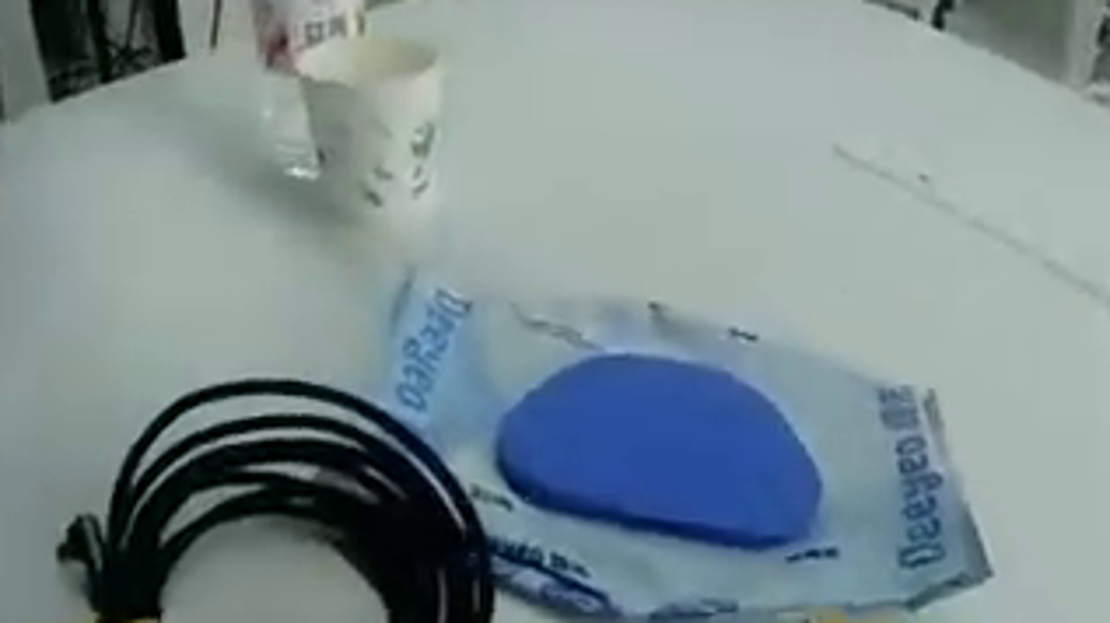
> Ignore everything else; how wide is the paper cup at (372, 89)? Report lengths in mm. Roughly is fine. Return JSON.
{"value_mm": 60}
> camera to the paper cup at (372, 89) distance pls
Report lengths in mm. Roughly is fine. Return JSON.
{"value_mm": 316}
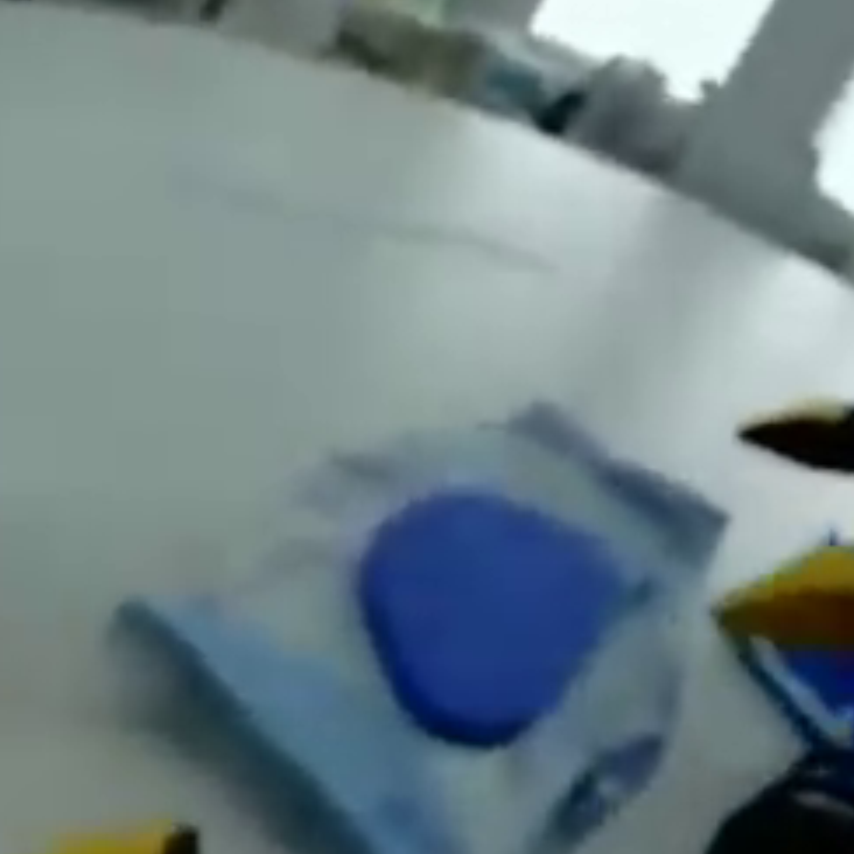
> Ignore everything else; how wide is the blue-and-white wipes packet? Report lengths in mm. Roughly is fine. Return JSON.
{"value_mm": 134}
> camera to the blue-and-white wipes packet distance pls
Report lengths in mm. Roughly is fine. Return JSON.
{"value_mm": 162}
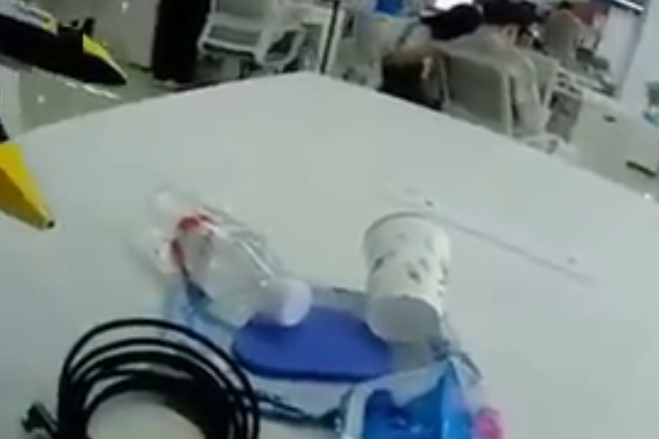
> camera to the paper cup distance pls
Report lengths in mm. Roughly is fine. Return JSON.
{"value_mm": 377}
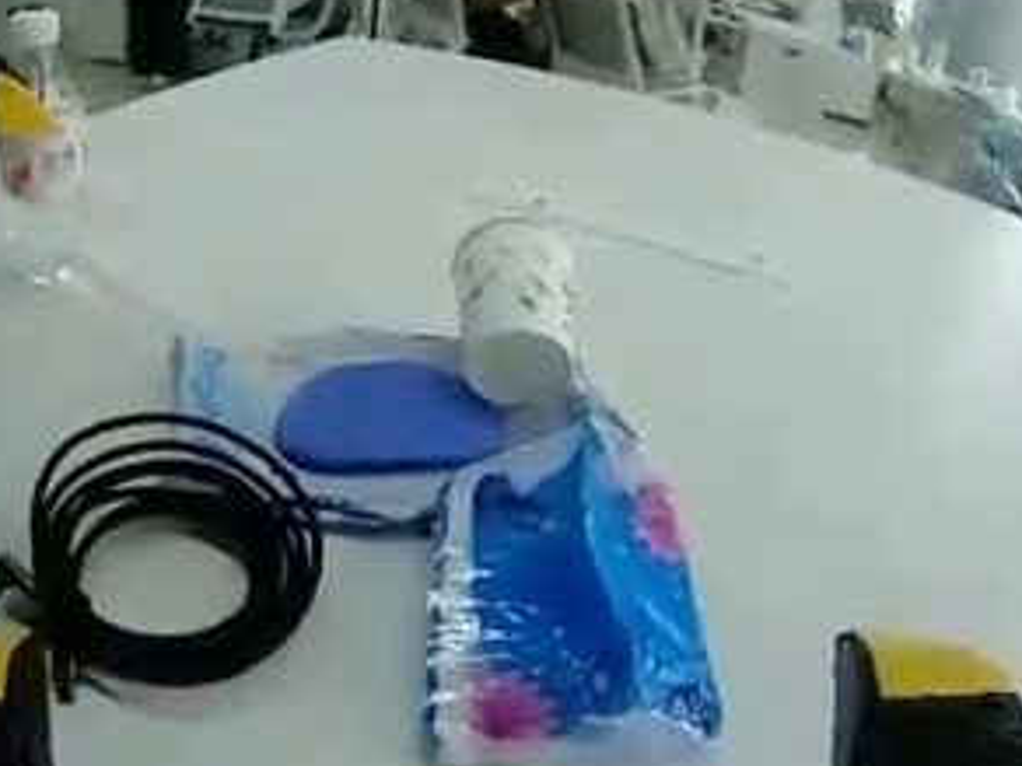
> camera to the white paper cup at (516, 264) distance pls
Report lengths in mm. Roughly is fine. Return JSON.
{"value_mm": 373}
